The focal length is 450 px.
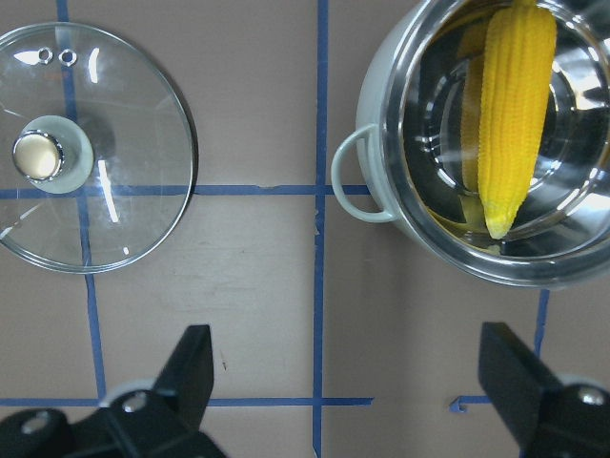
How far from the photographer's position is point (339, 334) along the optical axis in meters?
0.476

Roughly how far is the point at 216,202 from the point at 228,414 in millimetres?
238

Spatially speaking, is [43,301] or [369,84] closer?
[369,84]

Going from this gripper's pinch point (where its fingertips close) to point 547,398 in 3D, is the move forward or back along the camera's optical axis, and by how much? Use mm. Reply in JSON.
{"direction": "back", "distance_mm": 54}

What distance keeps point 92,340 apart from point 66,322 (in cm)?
3.3

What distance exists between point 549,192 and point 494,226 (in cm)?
6.7

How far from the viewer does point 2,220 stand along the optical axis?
448 millimetres

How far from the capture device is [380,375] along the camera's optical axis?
48.6cm

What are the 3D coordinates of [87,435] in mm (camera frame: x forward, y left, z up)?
(97, 49, -45)

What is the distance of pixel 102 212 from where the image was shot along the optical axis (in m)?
0.447

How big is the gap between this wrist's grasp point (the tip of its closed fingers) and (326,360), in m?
0.339

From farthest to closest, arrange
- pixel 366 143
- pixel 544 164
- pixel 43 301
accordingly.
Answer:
pixel 43 301, pixel 544 164, pixel 366 143

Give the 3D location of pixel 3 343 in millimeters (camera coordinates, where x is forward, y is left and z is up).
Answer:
(474, 331, -125)

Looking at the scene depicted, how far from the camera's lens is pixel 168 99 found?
424 mm

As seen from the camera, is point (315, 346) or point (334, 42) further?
point (315, 346)

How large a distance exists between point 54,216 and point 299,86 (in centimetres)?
27.7

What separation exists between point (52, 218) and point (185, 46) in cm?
21.6

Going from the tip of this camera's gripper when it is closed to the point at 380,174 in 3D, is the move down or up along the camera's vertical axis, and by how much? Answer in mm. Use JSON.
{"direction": "up", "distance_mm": 76}

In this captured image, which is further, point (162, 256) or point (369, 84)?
point (162, 256)

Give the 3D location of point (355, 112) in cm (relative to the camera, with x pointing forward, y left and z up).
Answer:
(42.7, -4.0, 11.0)

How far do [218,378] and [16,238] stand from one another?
0.253 meters

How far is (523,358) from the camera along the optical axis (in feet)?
0.387

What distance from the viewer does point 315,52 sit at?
415mm

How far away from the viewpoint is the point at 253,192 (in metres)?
0.443

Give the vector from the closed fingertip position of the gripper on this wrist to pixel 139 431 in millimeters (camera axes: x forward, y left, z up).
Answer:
(-70, 46, -2)

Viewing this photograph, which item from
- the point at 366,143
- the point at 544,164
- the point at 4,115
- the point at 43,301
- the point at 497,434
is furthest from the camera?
the point at 497,434

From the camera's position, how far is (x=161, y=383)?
0.110 m
